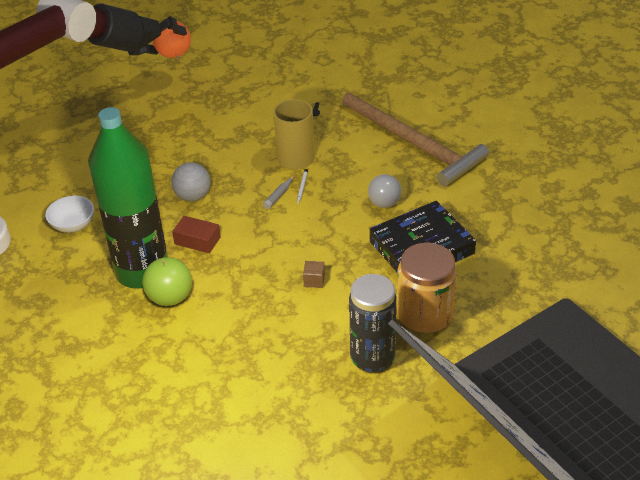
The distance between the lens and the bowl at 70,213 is 1.80 metres.
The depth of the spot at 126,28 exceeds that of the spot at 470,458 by 0.44 metres.
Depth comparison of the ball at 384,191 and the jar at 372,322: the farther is the ball.
